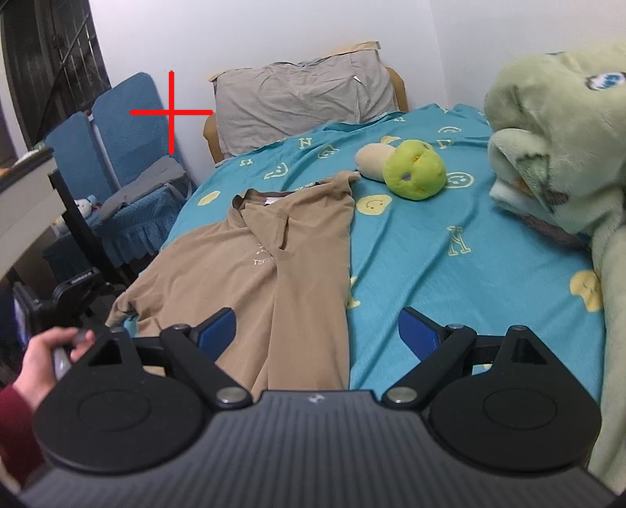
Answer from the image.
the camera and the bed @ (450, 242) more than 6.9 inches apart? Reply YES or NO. YES
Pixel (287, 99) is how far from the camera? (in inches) 36.9 inches
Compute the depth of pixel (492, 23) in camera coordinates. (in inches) 25.0 inches
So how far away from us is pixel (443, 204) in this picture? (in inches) 18.5 inches
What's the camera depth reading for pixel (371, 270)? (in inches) 14.6 inches
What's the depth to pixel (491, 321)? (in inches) 10.6 inches
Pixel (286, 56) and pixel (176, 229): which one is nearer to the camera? Pixel (176, 229)
